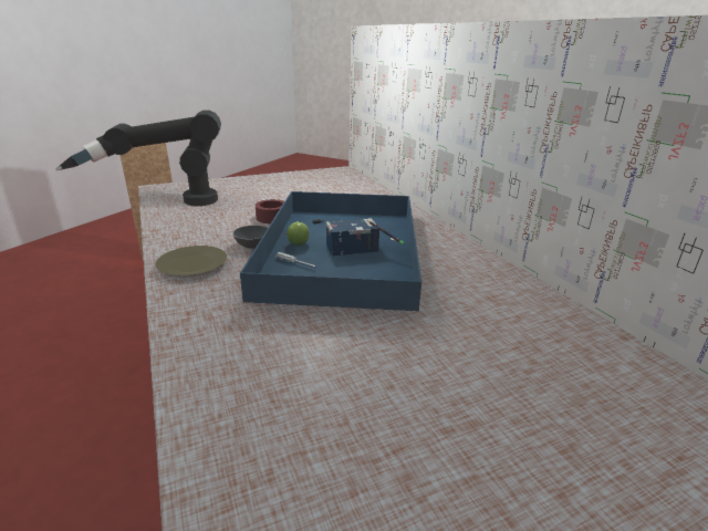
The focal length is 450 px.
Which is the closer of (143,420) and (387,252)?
(387,252)

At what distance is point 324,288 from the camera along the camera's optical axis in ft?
3.28

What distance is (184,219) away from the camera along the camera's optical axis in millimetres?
1482

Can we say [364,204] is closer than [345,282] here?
No

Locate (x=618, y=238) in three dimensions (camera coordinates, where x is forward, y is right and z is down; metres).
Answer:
(0.935, 0.549, -0.056)

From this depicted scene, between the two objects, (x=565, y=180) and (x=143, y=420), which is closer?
(x=565, y=180)

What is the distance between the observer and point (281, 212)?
1.38 m

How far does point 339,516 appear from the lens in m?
0.57

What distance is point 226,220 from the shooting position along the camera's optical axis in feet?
4.86

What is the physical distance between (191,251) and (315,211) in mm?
467

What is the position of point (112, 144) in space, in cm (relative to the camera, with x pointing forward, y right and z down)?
(156.8, -84.0, -42.1)

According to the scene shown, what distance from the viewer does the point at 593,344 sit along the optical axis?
0.91 meters

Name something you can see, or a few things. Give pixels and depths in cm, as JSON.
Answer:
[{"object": "plate", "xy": [190, 260], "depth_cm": 120.5}, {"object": "bowl", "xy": [249, 233], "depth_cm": 133.8}, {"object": "box", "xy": [352, 237], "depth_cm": 123.9}]

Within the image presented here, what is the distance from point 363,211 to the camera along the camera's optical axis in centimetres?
154.2

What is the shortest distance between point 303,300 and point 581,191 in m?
0.66

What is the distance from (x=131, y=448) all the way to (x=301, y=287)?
3.305ft

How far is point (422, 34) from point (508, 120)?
19.37 inches

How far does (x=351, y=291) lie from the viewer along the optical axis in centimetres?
99.8
